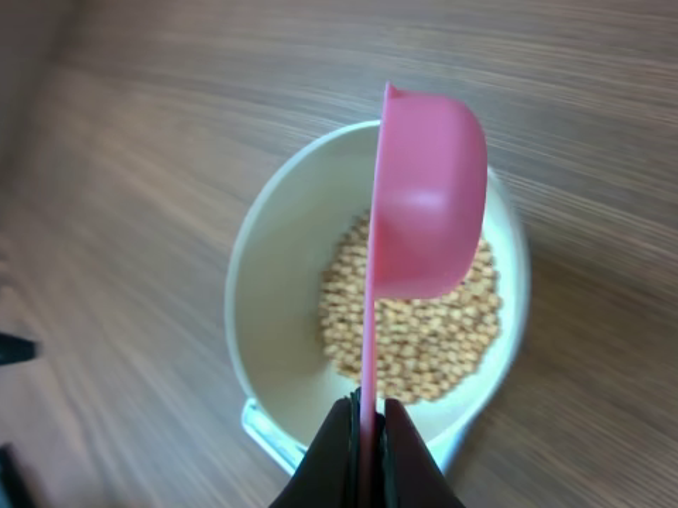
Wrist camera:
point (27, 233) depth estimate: 27 in
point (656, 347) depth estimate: 9 in
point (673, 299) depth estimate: 9 in
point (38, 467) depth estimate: 21 in
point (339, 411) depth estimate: 3 in
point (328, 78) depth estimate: 16 in
